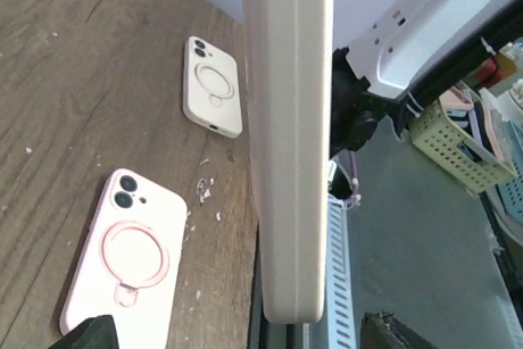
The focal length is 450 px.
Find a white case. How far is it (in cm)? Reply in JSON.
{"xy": [210, 74], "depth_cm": 55.8}
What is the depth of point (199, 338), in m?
0.35
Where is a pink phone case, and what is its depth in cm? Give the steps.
Pixel: (126, 269)
Edges: (83, 250), (175, 280)
Size in pixels = sqrt((175 - 83)^2 + (280 - 250)^2) = 97 px
True size ≈ 7.5 cm
Distance = focal length * true size / size in pixels = 450 * 7.5 / 97 = 34.8 cm
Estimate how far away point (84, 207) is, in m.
0.36
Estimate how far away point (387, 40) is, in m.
0.43
